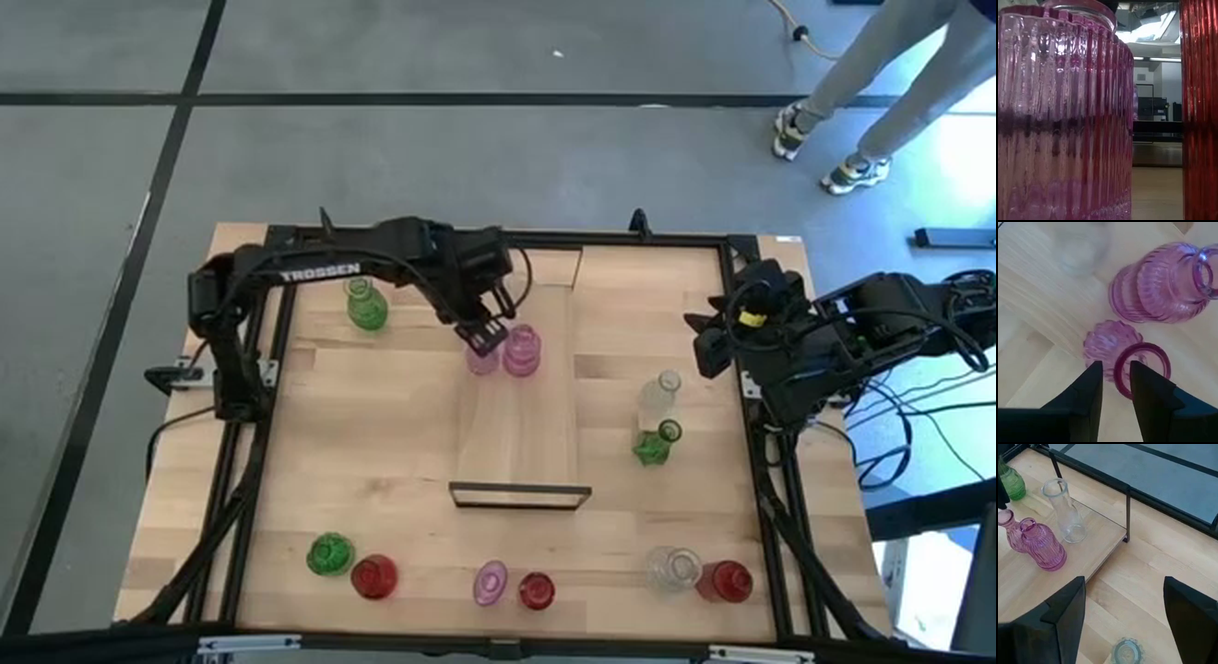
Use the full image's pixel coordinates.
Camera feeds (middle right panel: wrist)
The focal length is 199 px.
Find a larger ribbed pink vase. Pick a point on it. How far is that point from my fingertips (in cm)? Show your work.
Where the fingertips would meet: pixel (1115, 368), depth: about 11.0 cm
Larger ribbed pink vase: pixel (1168, 283), depth: about 12.6 cm
Forward = object depth - fingertip depth = 12.6 - 11.0 = 1.6 cm
Right of the fingertips: about 3.5 cm
Down from the fingertips: about -5.1 cm
Total distance = sqrt(forward^2 + right^2 + down^2) = sqrt(1.6^2 + 3.5^2 + (-5.1)^2) = 6.4 cm
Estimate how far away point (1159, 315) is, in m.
0.148
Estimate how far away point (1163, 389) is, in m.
0.072
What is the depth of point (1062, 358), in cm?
26.7
